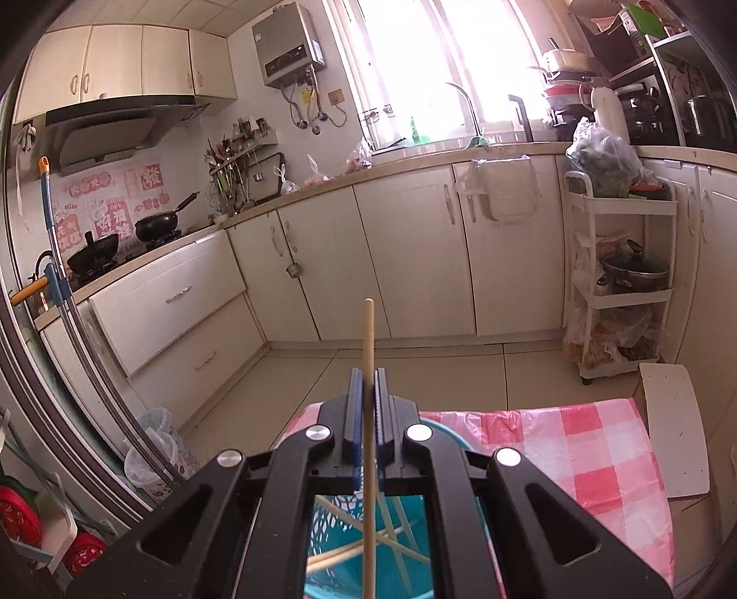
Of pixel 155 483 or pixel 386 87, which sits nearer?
pixel 155 483

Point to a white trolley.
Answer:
(617, 285)

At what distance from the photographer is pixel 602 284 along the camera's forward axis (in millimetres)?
532

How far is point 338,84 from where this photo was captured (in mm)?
1235

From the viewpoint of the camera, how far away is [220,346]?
124.0cm

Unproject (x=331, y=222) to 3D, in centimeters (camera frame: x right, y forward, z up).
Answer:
(-14.8, 108.5, 34.0)

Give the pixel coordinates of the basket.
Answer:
(441, 428)

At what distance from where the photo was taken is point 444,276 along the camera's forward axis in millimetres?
1035

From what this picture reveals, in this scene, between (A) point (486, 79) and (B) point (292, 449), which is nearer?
(B) point (292, 449)

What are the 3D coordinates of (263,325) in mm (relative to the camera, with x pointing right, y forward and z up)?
(-581, 1488, -91)

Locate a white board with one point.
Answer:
(671, 434)

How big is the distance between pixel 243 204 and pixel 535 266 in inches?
64.58

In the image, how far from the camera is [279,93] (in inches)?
51.94

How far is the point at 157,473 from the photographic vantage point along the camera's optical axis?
43.8 cm

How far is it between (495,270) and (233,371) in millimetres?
1287

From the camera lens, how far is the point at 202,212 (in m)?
1.675

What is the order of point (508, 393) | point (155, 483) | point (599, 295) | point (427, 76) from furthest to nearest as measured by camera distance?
point (427, 76), point (508, 393), point (599, 295), point (155, 483)

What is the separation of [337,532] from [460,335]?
104.8 centimetres

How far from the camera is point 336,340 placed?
137.1 cm

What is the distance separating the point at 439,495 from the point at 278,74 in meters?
1.819
